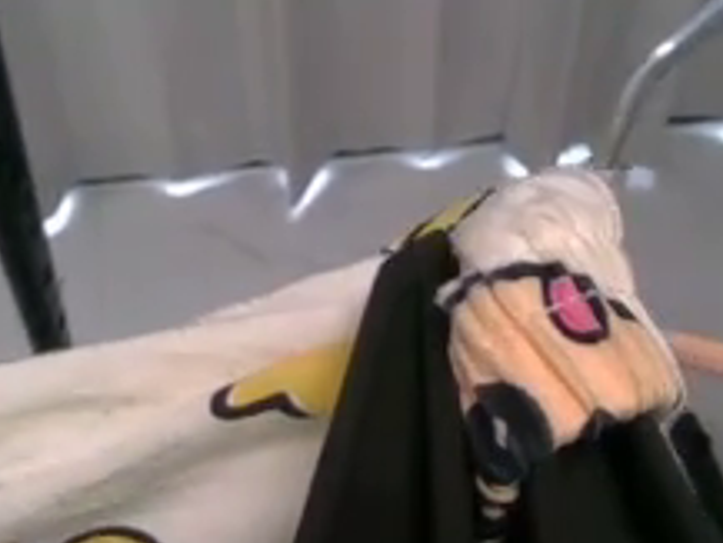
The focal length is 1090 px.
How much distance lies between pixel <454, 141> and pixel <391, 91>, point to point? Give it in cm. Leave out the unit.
16.8
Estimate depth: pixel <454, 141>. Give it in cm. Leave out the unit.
181.1
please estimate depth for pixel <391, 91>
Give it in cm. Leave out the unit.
170.0
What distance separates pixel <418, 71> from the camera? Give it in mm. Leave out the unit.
1679
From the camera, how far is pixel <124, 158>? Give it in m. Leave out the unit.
1.703
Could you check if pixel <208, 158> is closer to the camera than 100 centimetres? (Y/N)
N
